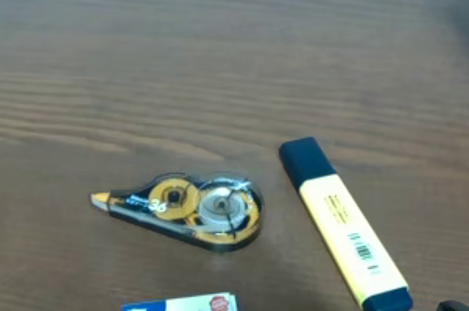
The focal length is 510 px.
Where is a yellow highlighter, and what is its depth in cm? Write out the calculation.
Position in the image: (366, 266)
Endpoints: (324, 239), (364, 216)
Span in the image = sqrt((364 - 324)**2 + (239 - 216)**2) = 46 px
True span ~ 2.4 cm
Depth = focal length * true span / span in the image = 510 * 2.4 / 46 = 26.6 cm
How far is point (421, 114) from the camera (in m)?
0.351
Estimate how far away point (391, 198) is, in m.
0.296
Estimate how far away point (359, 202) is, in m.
0.294
